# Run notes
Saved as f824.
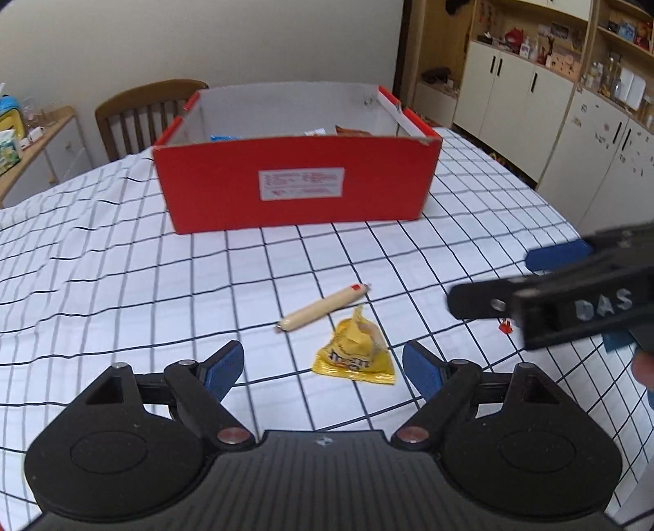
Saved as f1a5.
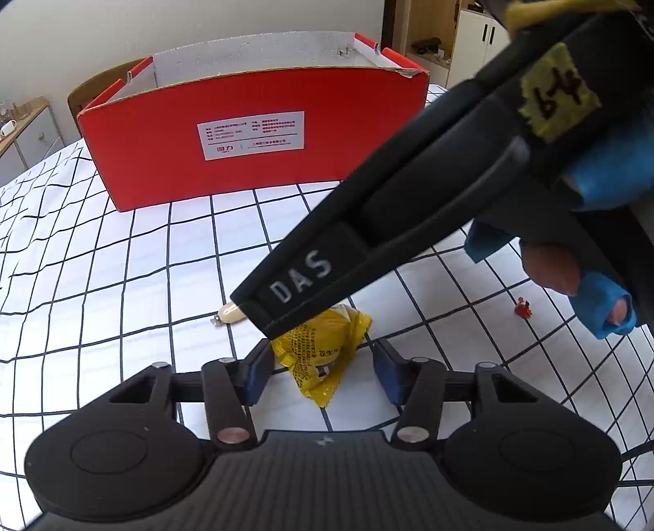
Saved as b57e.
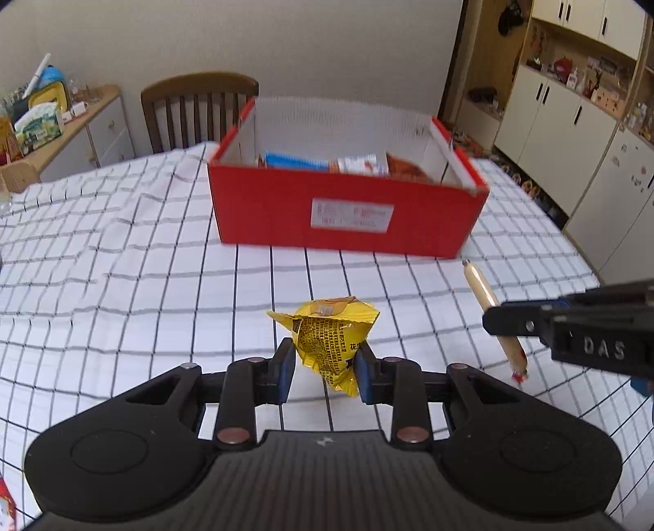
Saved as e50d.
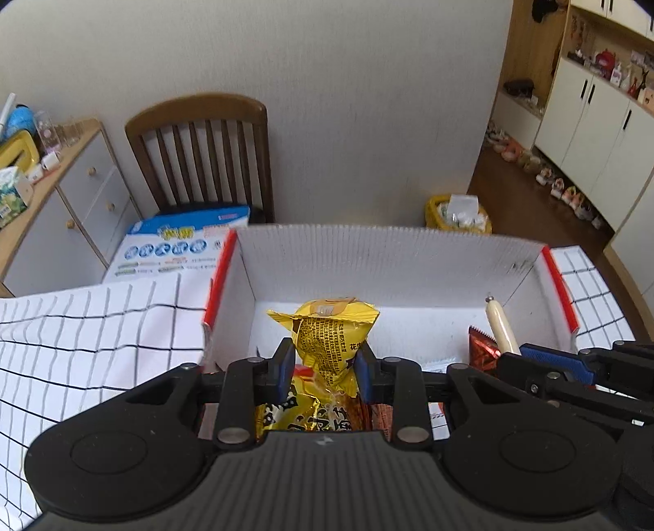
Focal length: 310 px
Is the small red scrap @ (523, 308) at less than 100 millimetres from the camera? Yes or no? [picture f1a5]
No.

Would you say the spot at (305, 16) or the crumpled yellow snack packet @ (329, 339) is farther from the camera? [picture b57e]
spot at (305, 16)

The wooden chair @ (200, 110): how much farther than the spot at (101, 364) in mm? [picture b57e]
727

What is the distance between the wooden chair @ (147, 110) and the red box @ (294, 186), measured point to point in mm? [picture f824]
967

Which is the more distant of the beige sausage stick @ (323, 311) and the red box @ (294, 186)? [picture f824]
red box

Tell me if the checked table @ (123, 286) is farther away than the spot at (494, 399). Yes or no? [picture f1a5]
Yes.

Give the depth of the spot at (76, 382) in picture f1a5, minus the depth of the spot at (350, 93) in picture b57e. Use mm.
-901

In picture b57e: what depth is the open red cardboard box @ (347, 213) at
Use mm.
300

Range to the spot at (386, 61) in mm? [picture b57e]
958

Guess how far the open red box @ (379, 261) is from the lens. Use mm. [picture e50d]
259

